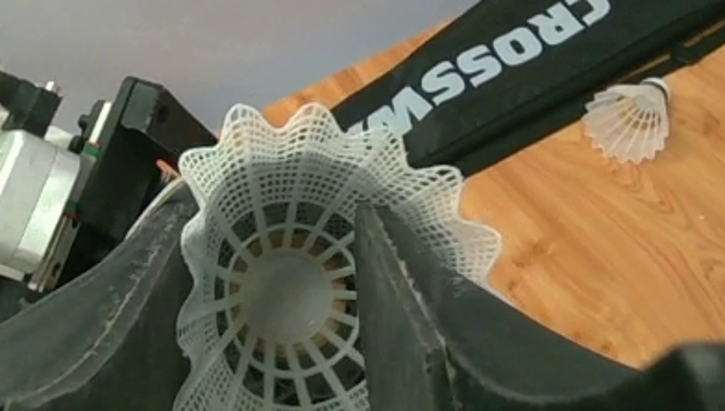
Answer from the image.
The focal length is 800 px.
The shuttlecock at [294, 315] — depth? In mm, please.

150 mm.

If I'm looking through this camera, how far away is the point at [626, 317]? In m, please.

0.544 m.

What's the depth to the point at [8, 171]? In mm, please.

242 mm.

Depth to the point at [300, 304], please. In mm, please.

150 mm.

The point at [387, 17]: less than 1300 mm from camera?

Yes.

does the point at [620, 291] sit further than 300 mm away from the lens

Yes.

